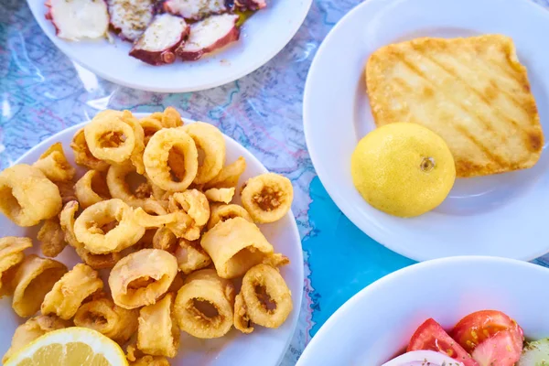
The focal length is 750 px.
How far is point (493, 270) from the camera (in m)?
0.428
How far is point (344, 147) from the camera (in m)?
0.567
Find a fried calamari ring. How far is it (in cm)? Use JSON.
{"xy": [235, 246], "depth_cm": 48.1}
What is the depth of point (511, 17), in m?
0.596
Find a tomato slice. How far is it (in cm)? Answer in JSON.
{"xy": [484, 328], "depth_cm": 42.6}
